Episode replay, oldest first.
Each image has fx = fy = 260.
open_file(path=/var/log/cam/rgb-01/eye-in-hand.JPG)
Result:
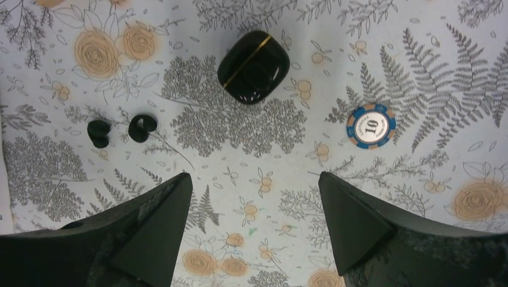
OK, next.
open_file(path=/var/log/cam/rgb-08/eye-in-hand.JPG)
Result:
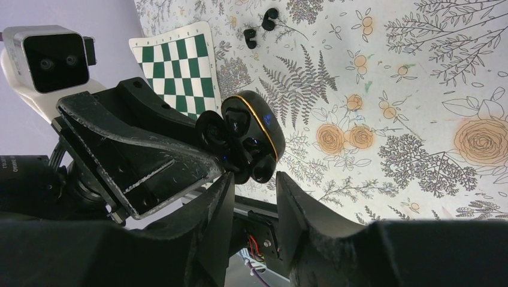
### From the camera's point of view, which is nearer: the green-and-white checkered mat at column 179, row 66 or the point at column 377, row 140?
the point at column 377, row 140

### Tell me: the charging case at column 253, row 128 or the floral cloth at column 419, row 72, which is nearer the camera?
the charging case

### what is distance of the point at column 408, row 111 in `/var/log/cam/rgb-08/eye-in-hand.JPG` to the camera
0.246m

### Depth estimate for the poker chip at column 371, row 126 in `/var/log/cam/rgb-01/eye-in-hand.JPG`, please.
0.218m

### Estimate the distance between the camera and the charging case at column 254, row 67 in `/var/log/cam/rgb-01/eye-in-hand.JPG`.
0.190m

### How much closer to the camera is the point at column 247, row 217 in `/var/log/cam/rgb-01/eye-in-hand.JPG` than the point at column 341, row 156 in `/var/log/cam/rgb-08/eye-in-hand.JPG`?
0.050m

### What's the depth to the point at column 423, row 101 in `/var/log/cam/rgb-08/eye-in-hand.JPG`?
0.234m

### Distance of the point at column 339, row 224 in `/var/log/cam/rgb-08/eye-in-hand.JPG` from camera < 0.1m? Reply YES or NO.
YES

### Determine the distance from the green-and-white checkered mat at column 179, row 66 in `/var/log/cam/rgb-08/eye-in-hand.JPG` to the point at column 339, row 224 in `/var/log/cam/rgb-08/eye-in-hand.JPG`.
0.531m

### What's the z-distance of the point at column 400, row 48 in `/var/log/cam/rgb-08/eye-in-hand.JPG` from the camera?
0.235m

